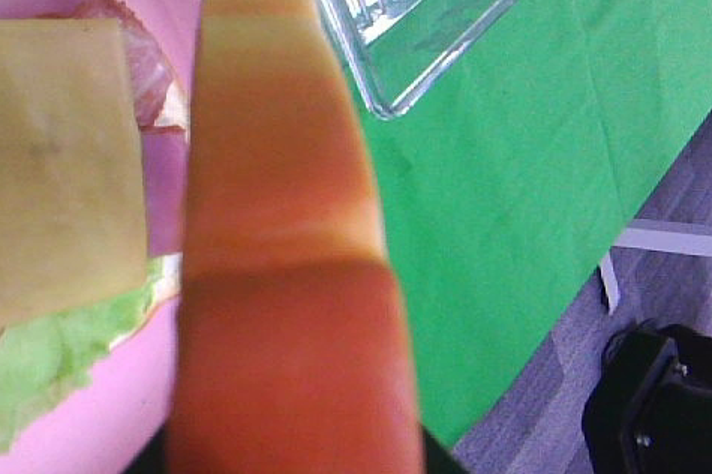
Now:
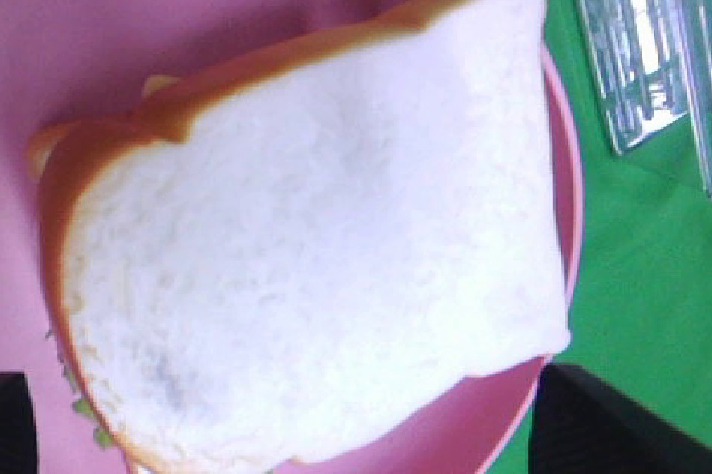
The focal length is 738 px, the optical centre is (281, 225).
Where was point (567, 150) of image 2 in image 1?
hidden
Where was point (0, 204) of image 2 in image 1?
out of view
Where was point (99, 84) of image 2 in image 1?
out of view
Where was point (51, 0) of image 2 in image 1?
out of view
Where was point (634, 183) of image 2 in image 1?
hidden
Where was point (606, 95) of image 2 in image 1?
hidden
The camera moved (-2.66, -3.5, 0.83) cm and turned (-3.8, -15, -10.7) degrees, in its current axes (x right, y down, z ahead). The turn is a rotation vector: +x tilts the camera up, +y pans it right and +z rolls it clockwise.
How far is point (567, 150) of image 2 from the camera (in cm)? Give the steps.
Match in image 1: hidden, so can't triangulate
Estimated depth ≈ 22.7 cm
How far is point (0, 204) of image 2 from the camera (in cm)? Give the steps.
Match in image 1: out of view, so can't triangulate
Estimated depth ≈ 18.6 cm
